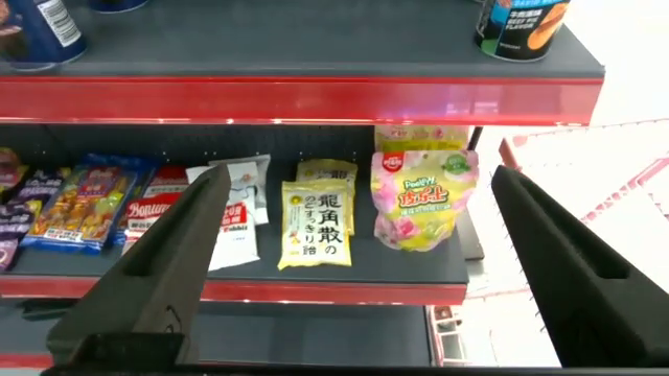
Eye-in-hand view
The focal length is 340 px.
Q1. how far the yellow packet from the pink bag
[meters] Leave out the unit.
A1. 0.212

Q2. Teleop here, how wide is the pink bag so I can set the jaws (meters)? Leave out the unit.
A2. 0.153

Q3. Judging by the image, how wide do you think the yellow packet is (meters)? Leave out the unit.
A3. 0.118

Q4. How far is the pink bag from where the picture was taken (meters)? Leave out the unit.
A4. 0.557

